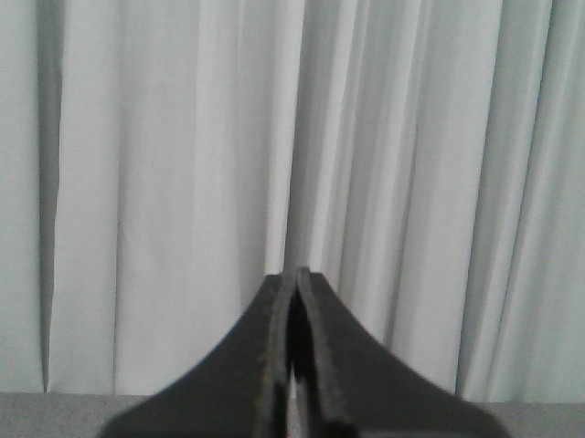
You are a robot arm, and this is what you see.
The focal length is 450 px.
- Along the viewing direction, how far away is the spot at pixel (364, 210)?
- Maybe 734 mm.
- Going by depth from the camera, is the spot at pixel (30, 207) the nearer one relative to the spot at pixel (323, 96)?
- Yes.
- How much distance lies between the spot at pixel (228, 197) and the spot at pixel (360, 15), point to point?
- My estimate is 342 mm.
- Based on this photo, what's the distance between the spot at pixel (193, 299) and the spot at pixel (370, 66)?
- My estimate is 449 mm.
